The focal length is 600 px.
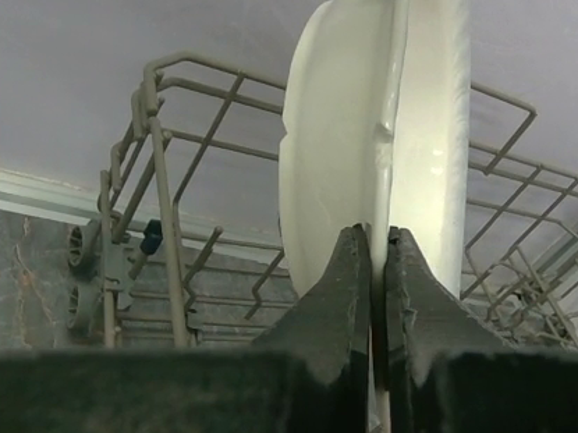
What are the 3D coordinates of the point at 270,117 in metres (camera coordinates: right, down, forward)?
(-0.012, -0.073, 0.449)

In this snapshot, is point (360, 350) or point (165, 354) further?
point (360, 350)

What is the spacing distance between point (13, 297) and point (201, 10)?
0.221m

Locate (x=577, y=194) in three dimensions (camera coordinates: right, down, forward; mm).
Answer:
(295, -22, 579)

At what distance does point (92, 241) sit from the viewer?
0.406 meters

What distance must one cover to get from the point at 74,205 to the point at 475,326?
0.445m

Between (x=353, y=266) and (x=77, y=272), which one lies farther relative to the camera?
(x=77, y=272)

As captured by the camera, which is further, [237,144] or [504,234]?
[504,234]

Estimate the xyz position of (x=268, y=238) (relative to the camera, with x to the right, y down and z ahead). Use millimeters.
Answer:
(-15, 18, 529)

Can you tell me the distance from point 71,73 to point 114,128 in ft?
0.183

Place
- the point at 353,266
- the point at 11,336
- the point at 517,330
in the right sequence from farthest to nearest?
the point at 517,330 → the point at 11,336 → the point at 353,266

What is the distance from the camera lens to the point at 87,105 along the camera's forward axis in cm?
47.8

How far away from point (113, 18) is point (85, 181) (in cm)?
15.2

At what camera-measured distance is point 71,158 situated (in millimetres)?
511

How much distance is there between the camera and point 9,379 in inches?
1.46

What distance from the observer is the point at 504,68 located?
1.612ft

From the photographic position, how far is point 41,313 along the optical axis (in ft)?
1.299

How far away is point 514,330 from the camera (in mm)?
599

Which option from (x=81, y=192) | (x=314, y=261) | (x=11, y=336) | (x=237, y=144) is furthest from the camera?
(x=81, y=192)

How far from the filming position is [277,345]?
8.0 cm

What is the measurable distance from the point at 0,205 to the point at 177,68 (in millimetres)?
160

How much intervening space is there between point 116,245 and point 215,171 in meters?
0.141

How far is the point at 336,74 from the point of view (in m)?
0.154
